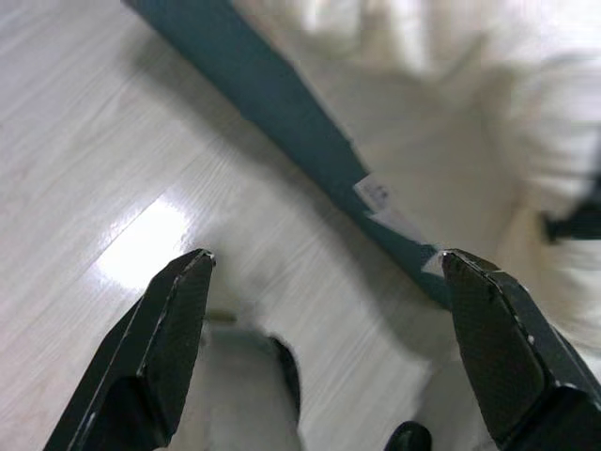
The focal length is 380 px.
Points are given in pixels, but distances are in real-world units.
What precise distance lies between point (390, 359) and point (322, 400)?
13.2 cm

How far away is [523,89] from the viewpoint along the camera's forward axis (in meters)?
0.18

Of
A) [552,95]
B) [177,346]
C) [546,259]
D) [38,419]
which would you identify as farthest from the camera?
[38,419]

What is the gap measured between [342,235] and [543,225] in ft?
1.38

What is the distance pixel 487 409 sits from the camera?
0.08 meters

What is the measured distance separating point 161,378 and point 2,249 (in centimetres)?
54.5

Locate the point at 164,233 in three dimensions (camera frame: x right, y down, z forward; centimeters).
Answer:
(-19.8, 1.4, 54.5)

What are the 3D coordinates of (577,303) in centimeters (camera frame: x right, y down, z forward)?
(16.2, 4.6, 22.0)

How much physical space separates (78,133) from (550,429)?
23.65 inches

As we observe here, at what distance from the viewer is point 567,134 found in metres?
0.18

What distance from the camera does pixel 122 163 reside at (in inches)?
21.15

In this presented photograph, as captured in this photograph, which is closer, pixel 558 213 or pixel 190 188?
pixel 558 213

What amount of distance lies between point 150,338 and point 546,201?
8.06 inches

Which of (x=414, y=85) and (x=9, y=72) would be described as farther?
(x=9, y=72)

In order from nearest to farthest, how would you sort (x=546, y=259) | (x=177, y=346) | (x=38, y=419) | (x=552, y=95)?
(x=177, y=346) < (x=552, y=95) < (x=546, y=259) < (x=38, y=419)

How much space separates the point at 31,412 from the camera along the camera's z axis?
475mm

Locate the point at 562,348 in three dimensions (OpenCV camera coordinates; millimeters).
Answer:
(48, 23, 70)

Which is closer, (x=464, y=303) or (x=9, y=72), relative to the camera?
(x=464, y=303)

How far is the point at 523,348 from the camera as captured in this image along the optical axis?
0.07 meters

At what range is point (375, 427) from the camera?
0.61 m

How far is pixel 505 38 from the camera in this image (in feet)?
0.59

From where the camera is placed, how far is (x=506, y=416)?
0.250 feet
